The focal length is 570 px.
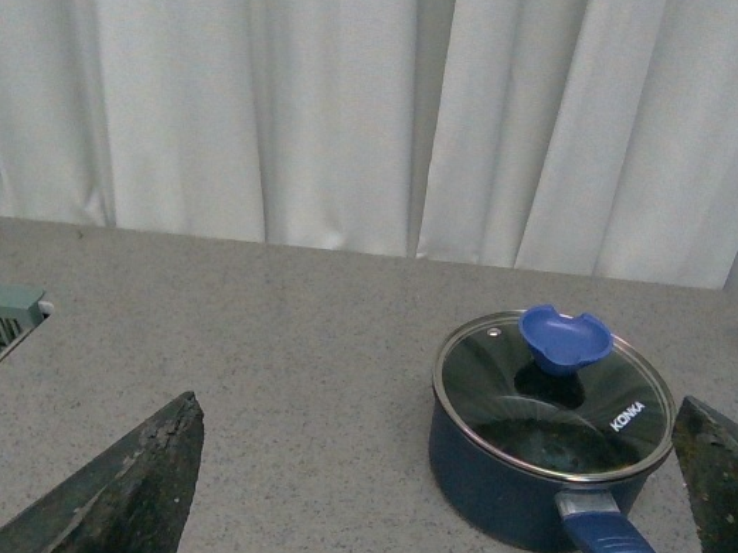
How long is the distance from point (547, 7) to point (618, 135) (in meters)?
0.151

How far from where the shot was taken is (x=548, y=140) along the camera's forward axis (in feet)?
2.097

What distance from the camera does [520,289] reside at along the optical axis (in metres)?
0.672

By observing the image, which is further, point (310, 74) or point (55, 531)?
point (310, 74)

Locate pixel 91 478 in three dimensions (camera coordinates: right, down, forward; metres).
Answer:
(-0.037, 0.027, 0.074)

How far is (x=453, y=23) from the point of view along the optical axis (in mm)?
572

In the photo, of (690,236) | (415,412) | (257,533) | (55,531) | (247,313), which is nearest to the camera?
(55,531)

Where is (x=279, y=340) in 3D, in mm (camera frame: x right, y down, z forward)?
(-89, 64, 565)

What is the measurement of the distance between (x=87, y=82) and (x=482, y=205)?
1.592ft

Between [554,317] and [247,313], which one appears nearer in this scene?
[554,317]

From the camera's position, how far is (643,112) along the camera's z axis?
618mm

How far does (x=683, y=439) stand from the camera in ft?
0.309

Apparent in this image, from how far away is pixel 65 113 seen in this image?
2.276 feet

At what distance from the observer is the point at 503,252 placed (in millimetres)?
712

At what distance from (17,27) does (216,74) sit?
221 mm

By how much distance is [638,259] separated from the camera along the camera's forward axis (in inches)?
27.26

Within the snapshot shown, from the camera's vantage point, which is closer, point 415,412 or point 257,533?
point 257,533

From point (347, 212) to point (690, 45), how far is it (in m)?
0.406

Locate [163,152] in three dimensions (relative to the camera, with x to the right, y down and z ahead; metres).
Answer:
(-0.247, -0.150, 0.695)

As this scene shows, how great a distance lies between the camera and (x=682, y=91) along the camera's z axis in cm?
59.7

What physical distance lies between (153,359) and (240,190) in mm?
258

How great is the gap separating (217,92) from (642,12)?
0.448m

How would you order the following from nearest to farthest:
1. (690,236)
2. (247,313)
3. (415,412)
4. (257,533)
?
1. (257,533)
2. (415,412)
3. (247,313)
4. (690,236)
